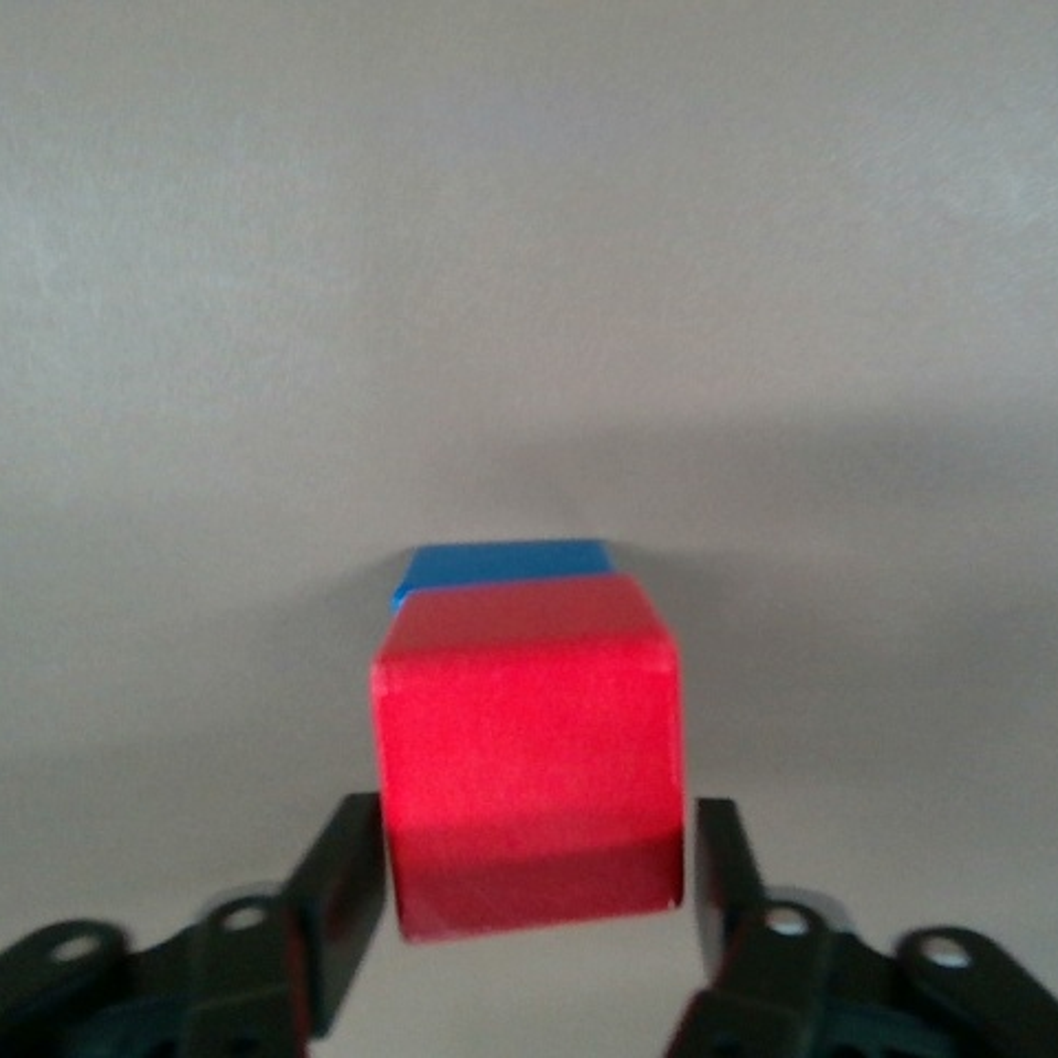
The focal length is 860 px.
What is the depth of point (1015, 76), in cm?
21.5
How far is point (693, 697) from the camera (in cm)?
24.0
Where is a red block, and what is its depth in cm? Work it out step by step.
Position in the image: (525, 695)
Endpoints: (381, 769), (680, 741)
Span in pixels = √((680 - 381)² + (769 - 741)²) = 300 px
Physical span ≈ 4.9 cm
Distance from the camera = focal length × physical span / span in pixels = 860 × 4.9 / 300 = 14.0 cm
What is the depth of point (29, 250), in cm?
20.0
